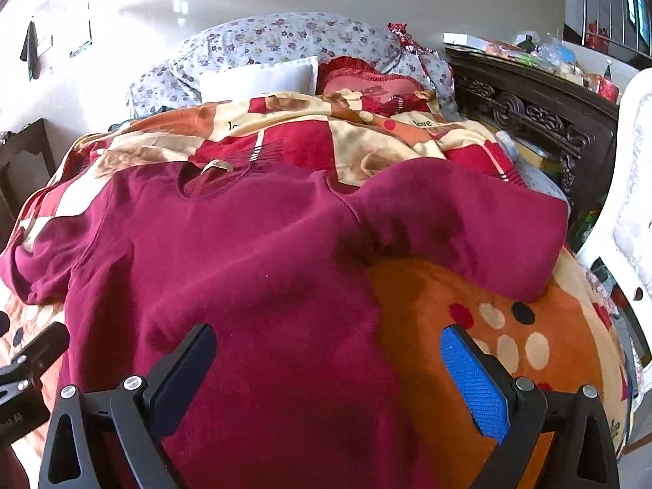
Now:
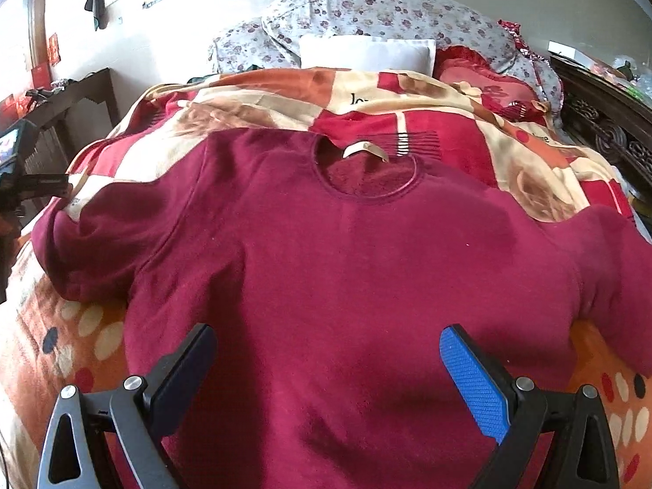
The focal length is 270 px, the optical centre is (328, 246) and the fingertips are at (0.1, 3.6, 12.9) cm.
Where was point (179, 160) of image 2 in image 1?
[95, 196]
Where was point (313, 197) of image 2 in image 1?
[172, 204]
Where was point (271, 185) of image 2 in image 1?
[149, 201]
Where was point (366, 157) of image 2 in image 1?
[213, 170]
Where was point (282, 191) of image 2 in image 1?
[155, 203]
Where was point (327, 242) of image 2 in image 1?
[178, 230]
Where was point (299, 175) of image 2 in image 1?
[166, 191]
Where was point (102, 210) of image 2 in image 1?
[47, 238]
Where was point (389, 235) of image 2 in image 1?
[210, 217]
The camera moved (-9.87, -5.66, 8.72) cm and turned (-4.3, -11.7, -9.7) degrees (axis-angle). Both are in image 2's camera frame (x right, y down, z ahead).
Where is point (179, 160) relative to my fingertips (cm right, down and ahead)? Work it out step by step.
Match in image 1: (95, 196)
Lens distortion: too large to triangulate
Depth by eye ≈ 24.7 cm
Right of the camera ≈ -16.1 cm
Down from the camera ≈ -9.3 cm
Offset = (right, down, depth) - fingertips = (-16.1, -9.3, 24.7) - (0.1, 3.6, 12.9) = (-16.2, -12.9, 11.8) cm
Between the fingers? no
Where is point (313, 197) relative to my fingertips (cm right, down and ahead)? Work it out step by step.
Match in image 1: (172, 204)
Lens distortion: too large to triangulate
Depth by eye ≈ 21.0 cm
Right of the camera = (x - centre x) × depth / focal length = (313 - 328) × 21.0 / 270 = -1.2 cm
Down from the camera = (y - centre y) × depth / focal length = (197 - 246) × 21.0 / 270 = -3.8 cm
Offset = (right, down, depth) - fingertips = (-1.2, -3.8, 21.0) - (0.1, 3.6, 12.9) = (-1.3, -7.4, 8.1) cm
Between the fingers? no
